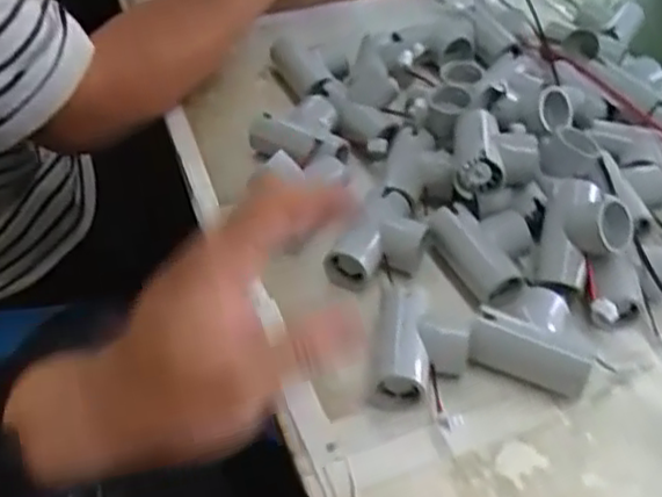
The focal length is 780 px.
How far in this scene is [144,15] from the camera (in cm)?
62.8

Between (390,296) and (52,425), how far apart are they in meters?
0.227

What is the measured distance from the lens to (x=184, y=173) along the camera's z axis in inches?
24.55

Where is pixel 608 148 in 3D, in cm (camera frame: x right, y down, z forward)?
(22.0, -7.9, 61.0)

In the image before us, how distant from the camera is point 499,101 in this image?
60.6cm

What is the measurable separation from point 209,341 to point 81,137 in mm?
365

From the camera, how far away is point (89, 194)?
0.791 metres

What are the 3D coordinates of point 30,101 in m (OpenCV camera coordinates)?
(-0.214, -0.105, 0.565)

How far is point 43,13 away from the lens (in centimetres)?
56.3

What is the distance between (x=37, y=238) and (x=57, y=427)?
49.6 centimetres

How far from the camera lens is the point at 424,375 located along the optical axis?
17.91 inches

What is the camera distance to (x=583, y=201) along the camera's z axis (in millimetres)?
510

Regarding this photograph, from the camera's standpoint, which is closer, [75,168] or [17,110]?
[17,110]

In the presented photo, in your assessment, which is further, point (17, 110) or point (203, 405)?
point (17, 110)

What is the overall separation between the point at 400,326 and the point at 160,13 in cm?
34.7

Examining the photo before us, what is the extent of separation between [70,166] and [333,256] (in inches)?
14.83

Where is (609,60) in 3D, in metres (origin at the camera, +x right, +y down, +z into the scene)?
(0.249, -0.168, 0.690)

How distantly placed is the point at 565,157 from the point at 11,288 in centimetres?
58.2

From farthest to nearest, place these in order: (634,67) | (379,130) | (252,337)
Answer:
1. (634,67)
2. (379,130)
3. (252,337)

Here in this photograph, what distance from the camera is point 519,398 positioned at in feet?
1.522

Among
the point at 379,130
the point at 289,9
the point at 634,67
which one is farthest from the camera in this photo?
the point at 289,9

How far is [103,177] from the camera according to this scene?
87.0 centimetres
